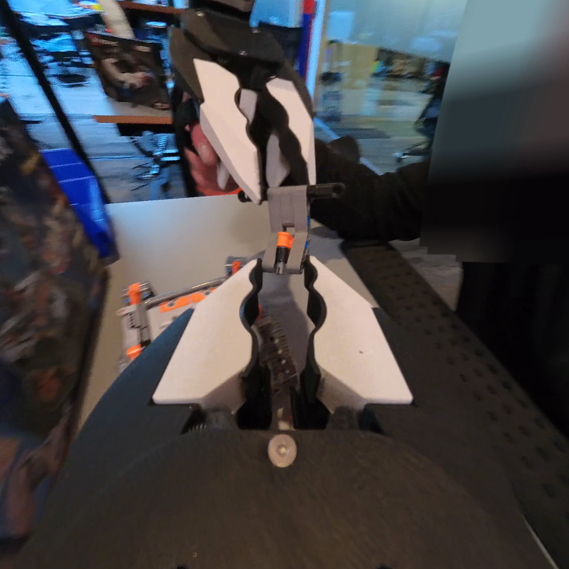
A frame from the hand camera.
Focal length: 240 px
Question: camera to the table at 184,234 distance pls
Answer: approx. 0.458 m

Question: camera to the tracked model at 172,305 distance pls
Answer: approx. 0.211 m

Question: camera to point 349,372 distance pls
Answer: approx. 0.069 m

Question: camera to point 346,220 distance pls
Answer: approx. 0.425 m

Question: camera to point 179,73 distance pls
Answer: approx. 0.138 m

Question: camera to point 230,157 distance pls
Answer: approx. 0.132 m

